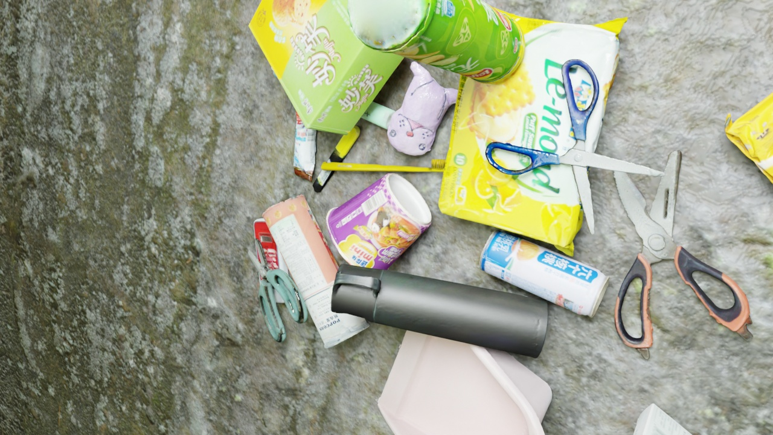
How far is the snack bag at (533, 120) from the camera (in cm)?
60.0
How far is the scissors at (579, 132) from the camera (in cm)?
53.9
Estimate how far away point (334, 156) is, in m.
0.775
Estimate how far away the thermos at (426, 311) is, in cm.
63.6
